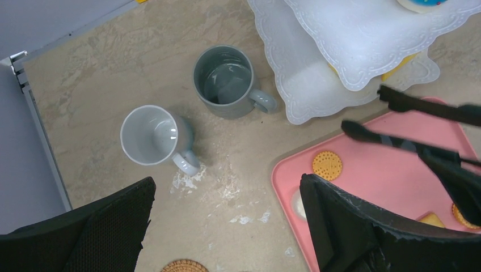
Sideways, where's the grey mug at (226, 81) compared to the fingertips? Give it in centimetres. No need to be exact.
left 2cm
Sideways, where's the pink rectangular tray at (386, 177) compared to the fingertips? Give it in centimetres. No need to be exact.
right 24cm
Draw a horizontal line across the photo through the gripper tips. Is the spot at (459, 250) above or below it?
below
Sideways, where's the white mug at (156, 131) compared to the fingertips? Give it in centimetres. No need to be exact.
left 15cm
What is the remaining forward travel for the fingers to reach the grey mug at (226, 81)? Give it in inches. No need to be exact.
11in
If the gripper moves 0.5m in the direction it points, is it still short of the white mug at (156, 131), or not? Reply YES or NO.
NO
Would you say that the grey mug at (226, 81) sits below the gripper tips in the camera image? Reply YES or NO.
NO
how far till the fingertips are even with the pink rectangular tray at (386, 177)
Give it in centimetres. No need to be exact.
14cm
